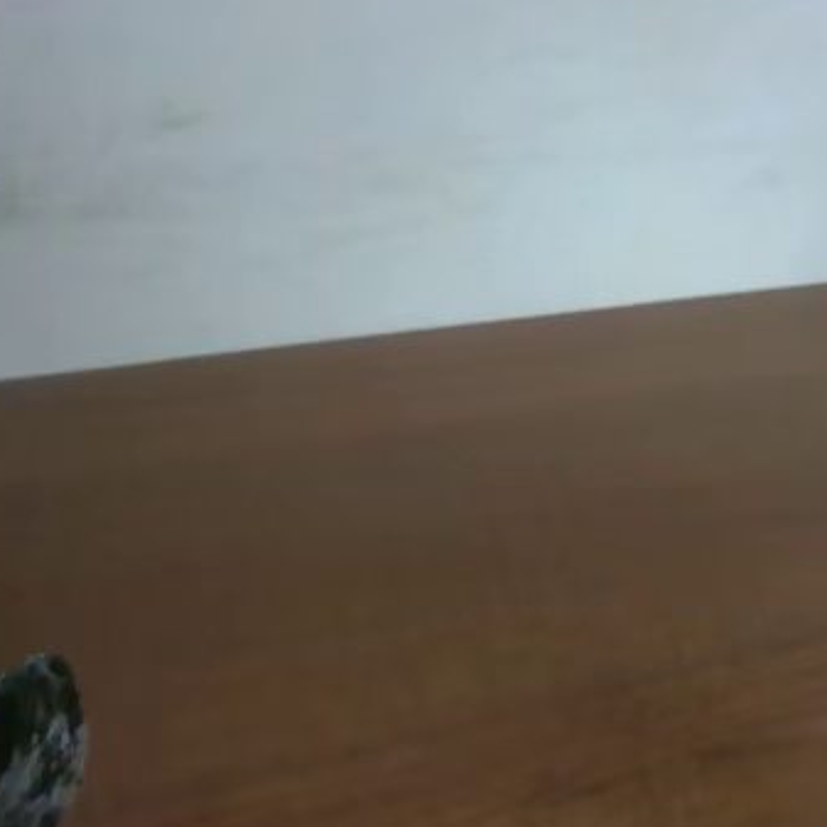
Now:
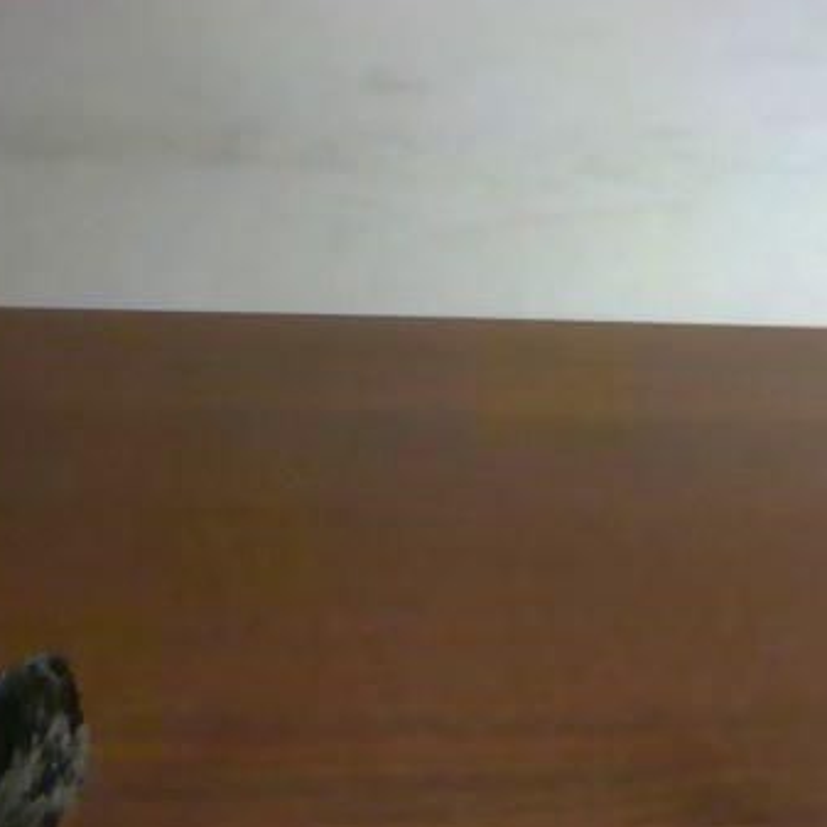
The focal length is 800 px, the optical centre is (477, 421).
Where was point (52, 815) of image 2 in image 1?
on the gripper
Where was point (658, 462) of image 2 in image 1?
[494, 457]
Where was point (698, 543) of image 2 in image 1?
[535, 529]
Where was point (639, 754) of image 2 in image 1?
[488, 742]
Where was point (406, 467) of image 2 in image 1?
[244, 503]
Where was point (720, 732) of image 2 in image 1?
[563, 705]
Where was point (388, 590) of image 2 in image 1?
[232, 630]
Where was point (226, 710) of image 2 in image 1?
hidden
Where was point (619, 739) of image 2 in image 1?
[468, 732]
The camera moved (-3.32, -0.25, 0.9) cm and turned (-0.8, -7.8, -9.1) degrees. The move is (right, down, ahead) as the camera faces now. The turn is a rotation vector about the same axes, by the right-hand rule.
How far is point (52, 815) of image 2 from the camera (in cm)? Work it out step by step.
In image 1: it moves with the camera, so can't triangulate
Depth by eye ~ 8.8 cm
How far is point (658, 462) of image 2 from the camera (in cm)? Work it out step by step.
In image 1: (494, 457)
Lens distortion: small
Corrected for the turn = (494, 457) rotated by (0.8, 7.8, 9.1) degrees = (598, 457)
Shift in x = 598 - 658 = -60 px
Pixels from centre = 598 - 477 = 121 px
Depth = (focal length * move right - pixels from centre * move ahead) / shift = (800 * (-3.32) - 121 * 0.9) / (-60) = (-2656 - 108.9) / (-60) = -2764.9 / (-60) = 46.1 cm
